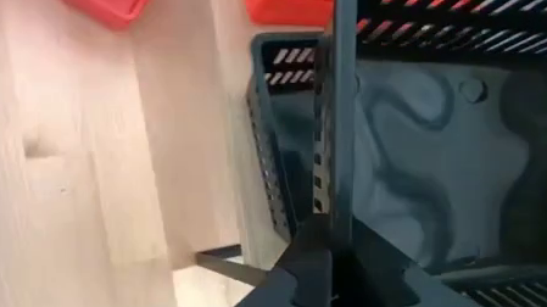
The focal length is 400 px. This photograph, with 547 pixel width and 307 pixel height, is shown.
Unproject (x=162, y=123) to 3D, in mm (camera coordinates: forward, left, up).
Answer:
(363, 100, 27)

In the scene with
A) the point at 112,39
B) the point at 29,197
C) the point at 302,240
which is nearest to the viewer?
the point at 302,240

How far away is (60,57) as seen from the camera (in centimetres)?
33.7

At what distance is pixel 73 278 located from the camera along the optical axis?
312mm

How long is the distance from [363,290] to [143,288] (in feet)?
1.00

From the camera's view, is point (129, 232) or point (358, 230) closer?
point (358, 230)

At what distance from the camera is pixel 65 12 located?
345 mm

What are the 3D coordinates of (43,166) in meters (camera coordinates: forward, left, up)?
(0.317, 0.183, -0.011)

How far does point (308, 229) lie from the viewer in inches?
3.89

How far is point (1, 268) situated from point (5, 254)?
1.1 centimetres

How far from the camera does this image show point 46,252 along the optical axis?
1.008ft

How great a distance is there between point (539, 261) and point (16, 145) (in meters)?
0.36

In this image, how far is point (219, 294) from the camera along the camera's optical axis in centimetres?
35.8

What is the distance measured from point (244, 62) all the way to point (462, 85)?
0.12 m

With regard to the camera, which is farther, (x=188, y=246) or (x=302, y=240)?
(x=188, y=246)

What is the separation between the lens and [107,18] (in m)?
0.36

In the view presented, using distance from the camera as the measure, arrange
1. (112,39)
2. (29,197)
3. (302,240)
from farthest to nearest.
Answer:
(112,39) → (29,197) → (302,240)

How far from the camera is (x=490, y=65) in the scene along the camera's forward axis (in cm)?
19.2

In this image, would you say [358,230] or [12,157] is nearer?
[358,230]

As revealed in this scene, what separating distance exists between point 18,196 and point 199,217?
0.467 ft

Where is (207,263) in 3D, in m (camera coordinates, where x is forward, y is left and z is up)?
(0.348, 0.058, -0.098)

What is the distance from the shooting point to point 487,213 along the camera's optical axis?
191mm

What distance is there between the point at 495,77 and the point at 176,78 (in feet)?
0.89
